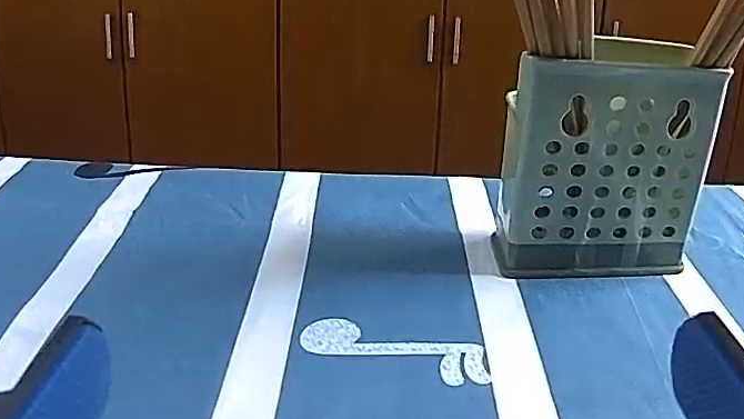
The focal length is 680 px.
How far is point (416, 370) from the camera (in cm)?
33.1
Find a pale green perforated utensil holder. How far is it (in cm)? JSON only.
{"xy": [609, 139], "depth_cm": 39.1}
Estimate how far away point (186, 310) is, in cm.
36.7
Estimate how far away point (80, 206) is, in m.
0.475
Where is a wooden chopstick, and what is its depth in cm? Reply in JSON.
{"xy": [707, 33], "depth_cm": 37.2}
